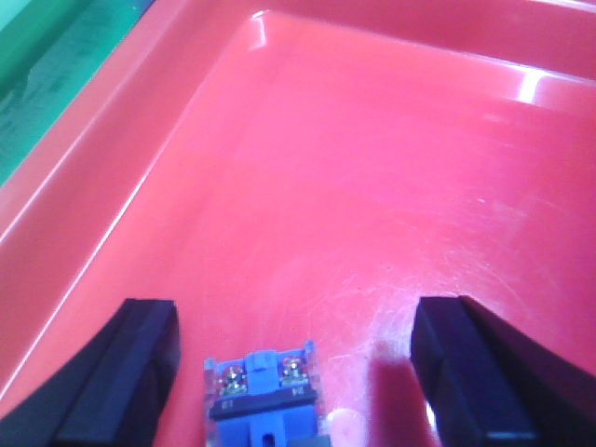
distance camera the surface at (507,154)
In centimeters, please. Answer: About 19.2 centimeters.
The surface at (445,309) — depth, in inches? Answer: About 4.1 inches.
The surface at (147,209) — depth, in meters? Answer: About 0.183 meters.
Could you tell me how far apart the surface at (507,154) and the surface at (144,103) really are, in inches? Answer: About 5.9 inches.
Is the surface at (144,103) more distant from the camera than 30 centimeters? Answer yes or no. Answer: No.
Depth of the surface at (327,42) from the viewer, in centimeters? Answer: About 22.8 centimeters.
